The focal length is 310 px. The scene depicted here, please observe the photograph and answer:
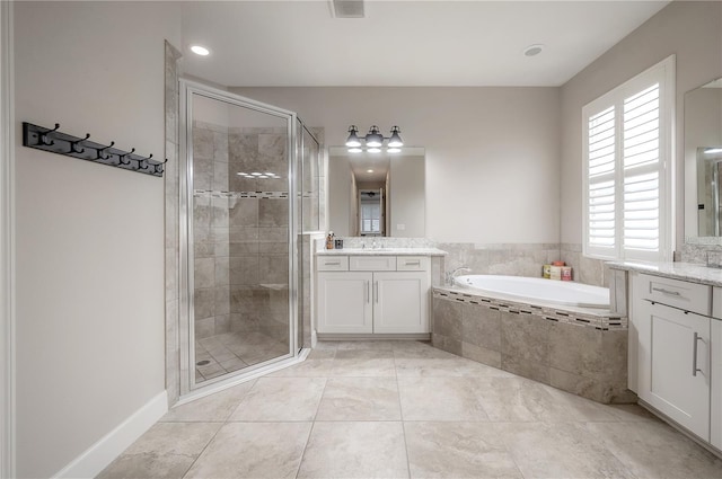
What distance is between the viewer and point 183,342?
1976mm

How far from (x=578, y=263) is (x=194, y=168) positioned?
359 cm

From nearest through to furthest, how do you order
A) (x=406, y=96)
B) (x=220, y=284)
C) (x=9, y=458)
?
(x=9, y=458) < (x=220, y=284) < (x=406, y=96)

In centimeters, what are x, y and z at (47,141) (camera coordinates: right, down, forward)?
(-117, -37, 115)

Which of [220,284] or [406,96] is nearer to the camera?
[220,284]

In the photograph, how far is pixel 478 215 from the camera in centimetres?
345

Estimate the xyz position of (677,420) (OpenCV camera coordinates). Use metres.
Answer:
(1.61, 0.92, 1.56)

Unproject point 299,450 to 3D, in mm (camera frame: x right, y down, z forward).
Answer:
(-304, 1043, 1519)

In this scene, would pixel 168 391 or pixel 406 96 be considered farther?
pixel 406 96

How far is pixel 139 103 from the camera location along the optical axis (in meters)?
1.64

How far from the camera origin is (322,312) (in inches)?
118

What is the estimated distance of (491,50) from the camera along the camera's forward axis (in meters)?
2.71

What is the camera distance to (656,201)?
2.29 meters

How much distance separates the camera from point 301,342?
282 cm

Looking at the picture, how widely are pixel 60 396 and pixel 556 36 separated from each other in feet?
12.7

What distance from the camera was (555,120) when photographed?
341cm

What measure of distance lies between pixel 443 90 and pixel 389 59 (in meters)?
0.86

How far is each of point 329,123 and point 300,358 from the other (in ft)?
8.04

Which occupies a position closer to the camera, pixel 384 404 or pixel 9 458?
pixel 9 458

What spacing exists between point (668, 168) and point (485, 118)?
66.4 inches

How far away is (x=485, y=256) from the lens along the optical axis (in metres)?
3.43

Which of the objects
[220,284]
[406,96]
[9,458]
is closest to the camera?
[9,458]

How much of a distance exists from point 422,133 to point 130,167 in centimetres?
277
